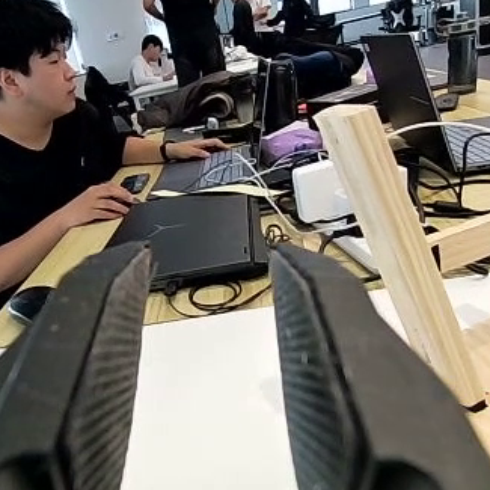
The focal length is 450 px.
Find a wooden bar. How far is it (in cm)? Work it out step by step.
Location: (356, 140)
Edge pixels: (378, 268), (429, 248)
Apparent size = √((429 − 378)² + (268 − 248)²) = 55 px
Physical size ≈ 3.3 cm
Depth = focal length × physical size / apparent size = 450 × 3.3 / 55 = 27.0 cm
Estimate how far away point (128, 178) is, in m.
1.220
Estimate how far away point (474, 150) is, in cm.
82.9
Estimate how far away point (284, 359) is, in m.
0.085
